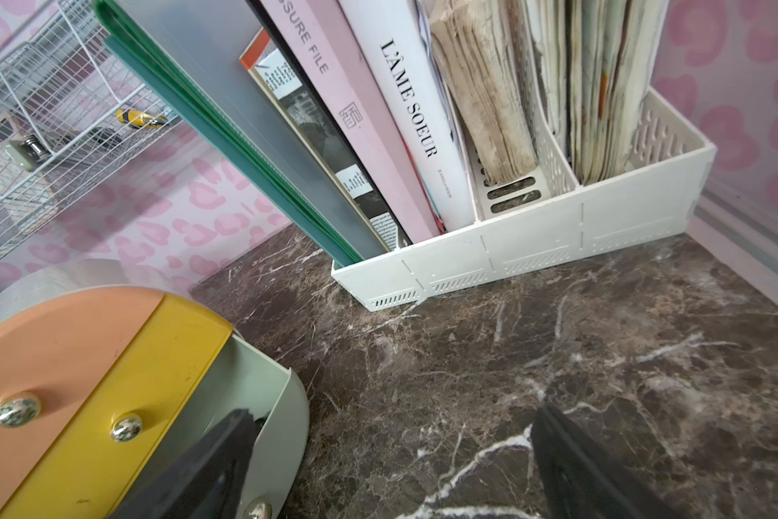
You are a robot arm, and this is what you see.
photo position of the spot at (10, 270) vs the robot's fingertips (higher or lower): higher
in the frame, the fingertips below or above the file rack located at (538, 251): below
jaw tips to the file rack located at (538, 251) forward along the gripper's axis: 0.194 m
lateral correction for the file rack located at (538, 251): right
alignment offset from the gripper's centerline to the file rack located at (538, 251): right 0.143 m, down 0.031 m
